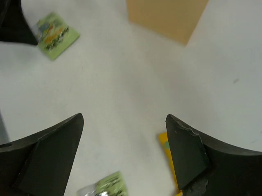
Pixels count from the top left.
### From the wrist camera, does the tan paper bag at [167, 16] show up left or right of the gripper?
Right

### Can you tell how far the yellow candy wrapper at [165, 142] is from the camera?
0.313 metres

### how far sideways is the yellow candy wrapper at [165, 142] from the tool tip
0.072 metres to the right

